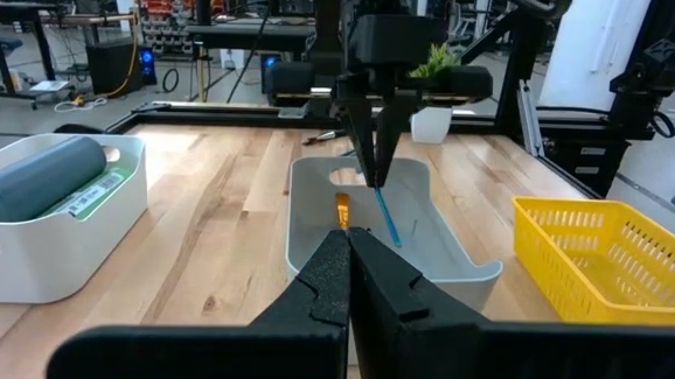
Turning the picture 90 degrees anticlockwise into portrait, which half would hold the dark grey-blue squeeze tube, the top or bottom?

Bottom.

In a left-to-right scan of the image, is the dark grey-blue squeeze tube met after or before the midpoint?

Before.

